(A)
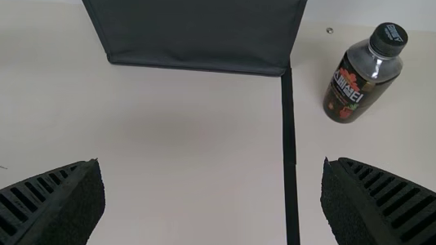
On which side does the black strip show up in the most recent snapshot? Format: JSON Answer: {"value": "right"}
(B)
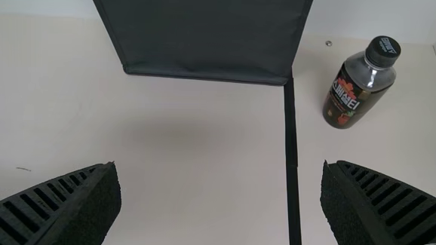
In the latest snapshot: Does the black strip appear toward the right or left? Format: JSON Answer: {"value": "right"}
